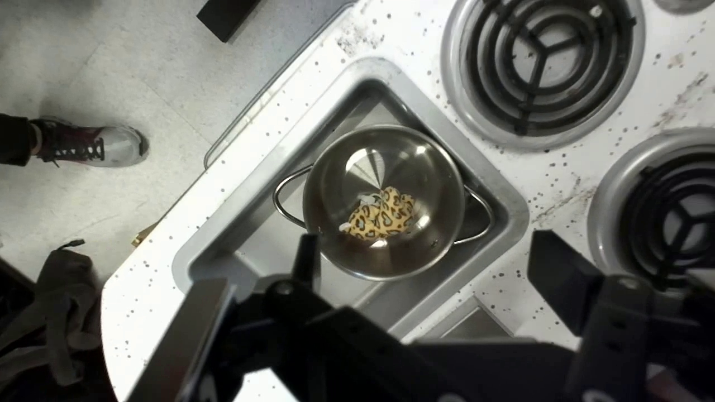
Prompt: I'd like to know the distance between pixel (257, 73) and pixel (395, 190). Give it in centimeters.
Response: 60.3 cm

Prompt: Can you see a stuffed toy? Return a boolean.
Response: True

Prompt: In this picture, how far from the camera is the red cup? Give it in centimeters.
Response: I can't find the red cup in this picture.

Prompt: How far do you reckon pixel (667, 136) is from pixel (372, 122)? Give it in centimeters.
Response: 21.2 cm

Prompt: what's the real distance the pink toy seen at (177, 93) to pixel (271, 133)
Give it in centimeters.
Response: No pink toy in view, so I can't say.

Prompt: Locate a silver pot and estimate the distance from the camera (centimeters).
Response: (335, 173), 33.2 cm

